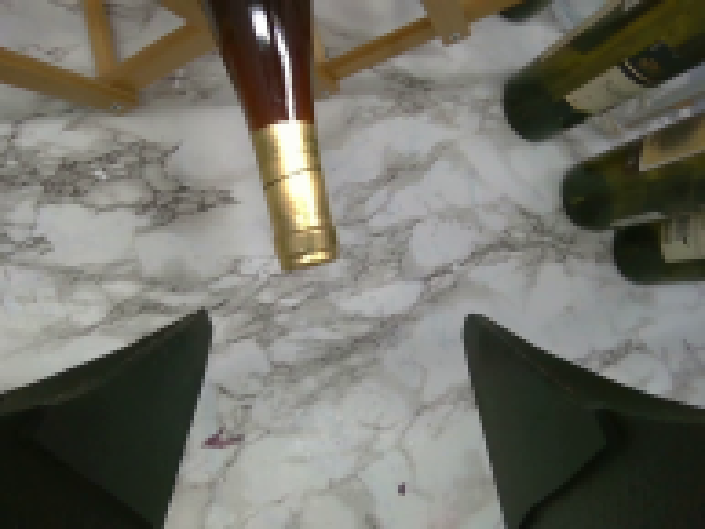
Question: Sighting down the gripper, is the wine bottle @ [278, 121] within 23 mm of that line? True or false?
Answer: False.

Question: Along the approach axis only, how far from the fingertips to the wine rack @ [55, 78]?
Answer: Around 156 mm.

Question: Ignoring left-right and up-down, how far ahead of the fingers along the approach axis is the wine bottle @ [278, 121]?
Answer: Around 84 mm.

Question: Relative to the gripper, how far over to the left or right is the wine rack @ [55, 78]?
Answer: Left: 163 mm.

